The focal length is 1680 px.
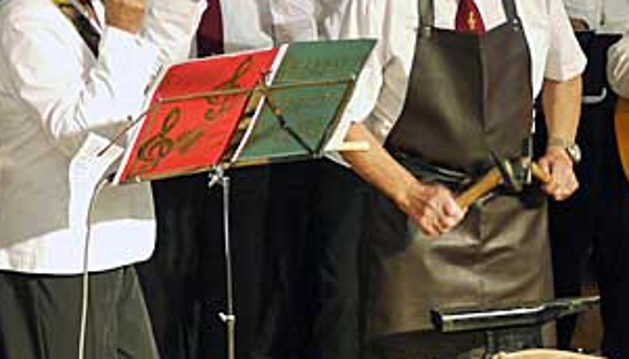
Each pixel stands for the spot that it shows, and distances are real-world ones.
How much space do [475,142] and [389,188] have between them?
0.74ft

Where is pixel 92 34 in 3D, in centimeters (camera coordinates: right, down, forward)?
(-44, -29, 333)

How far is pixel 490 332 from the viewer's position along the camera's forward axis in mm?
3610

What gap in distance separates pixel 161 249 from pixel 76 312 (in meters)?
1.25

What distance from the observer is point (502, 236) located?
3772 mm

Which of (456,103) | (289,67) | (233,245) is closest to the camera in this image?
(289,67)

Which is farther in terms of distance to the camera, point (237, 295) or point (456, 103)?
point (237, 295)

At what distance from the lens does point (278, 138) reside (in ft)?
10.6

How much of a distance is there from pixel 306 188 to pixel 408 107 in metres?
1.60

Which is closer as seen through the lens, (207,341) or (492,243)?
(492,243)

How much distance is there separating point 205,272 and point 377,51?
141 centimetres

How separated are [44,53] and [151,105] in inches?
14.2

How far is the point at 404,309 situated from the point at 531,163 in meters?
0.43

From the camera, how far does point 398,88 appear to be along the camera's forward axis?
3682 mm

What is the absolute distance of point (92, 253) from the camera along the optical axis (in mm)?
3318

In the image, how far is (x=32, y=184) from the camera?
329 centimetres

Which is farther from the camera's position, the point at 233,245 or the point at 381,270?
the point at 233,245

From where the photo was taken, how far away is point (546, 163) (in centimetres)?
374

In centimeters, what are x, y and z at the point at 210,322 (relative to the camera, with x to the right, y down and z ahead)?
(-30, 42, 488)

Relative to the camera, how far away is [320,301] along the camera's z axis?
200 inches

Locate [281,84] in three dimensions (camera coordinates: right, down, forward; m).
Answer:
(-0.06, -0.18, 3.11)

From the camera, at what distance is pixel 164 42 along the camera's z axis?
329 cm

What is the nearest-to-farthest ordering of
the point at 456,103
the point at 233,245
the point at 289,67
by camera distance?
the point at 289,67 → the point at 456,103 → the point at 233,245
